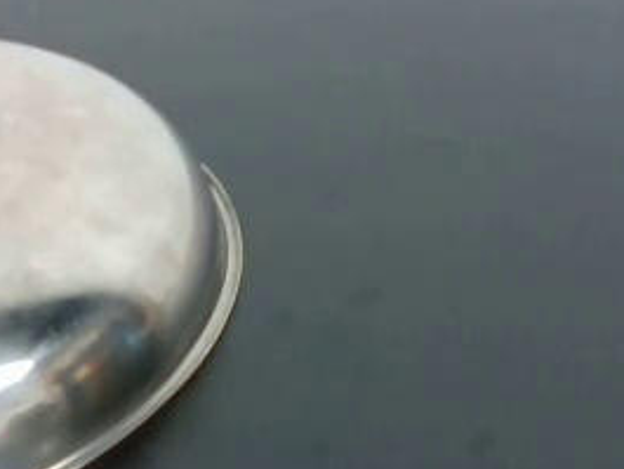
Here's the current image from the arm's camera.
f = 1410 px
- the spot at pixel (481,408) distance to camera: 12.6 inches.
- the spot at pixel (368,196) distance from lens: 15.2 inches.
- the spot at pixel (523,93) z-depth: 17.0 inches.
